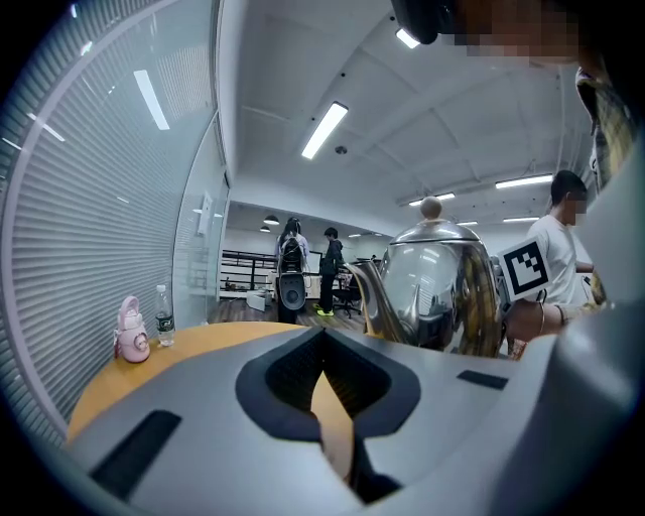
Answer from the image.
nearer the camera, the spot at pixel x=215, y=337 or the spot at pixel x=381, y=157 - The spot at pixel x=215, y=337.
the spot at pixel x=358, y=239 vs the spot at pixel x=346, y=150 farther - The spot at pixel x=358, y=239.
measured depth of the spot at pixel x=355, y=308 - 3.20 meters.
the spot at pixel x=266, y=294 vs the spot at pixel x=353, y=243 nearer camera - The spot at pixel x=266, y=294.
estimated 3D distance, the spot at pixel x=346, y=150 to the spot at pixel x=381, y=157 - 1.70 meters.
